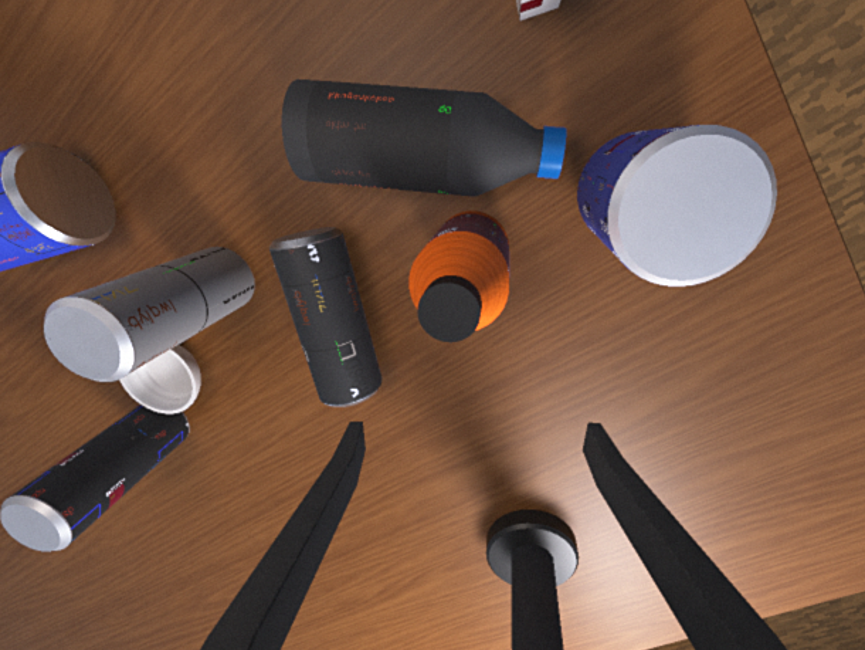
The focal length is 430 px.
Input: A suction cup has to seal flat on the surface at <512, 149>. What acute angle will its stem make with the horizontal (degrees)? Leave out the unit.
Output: 62
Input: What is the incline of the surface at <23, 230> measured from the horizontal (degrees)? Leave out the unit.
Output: 29
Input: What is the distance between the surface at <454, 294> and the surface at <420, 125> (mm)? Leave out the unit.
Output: 111
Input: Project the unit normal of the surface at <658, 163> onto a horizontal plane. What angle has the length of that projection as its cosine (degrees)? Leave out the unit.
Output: 90
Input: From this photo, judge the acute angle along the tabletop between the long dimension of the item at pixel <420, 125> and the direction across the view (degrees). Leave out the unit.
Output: 3
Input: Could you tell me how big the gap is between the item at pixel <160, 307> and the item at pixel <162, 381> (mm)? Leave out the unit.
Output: 50
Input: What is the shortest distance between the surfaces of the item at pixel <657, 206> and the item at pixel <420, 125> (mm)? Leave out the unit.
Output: 18
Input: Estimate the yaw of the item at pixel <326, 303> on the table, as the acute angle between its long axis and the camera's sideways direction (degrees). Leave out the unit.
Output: 79
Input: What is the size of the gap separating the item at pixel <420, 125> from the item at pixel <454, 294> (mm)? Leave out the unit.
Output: 13
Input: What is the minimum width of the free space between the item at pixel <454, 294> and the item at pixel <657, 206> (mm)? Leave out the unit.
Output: 54
